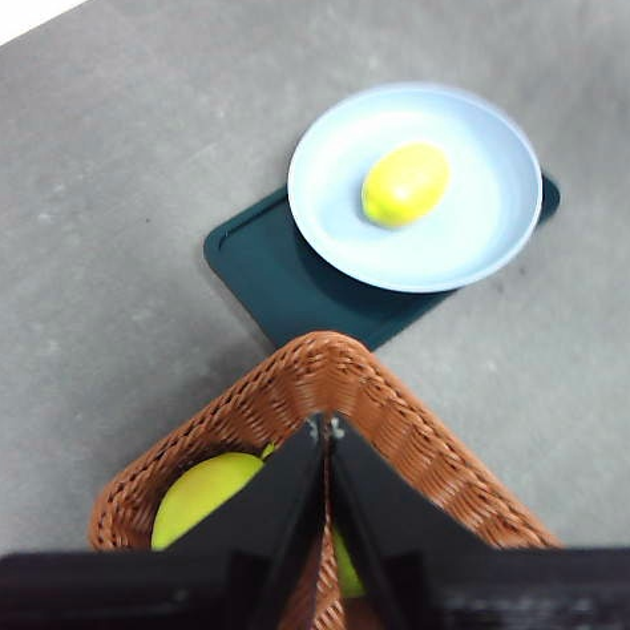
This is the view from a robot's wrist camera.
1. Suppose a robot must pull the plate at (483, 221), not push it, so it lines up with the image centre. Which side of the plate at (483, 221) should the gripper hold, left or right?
Left.
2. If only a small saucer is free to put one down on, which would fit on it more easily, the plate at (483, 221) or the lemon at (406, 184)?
The lemon.
